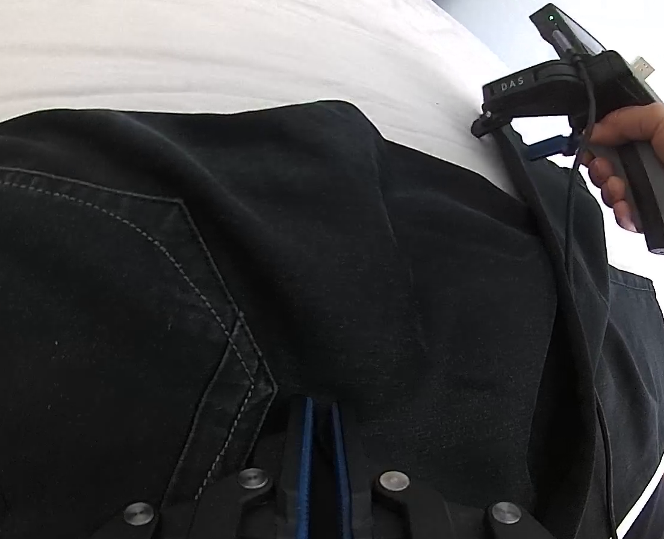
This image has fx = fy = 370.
Camera-wise, the spot at pixel [187, 313] or the spot at pixel [132, 431], which is closer?
The spot at pixel [132, 431].
What depth would a depth sensor at the camera report for the spot at pixel [56, 472]?
76 millimetres.
how far apart the spot at pixel [132, 431] and the pants located at [257, 271]
70 millimetres.
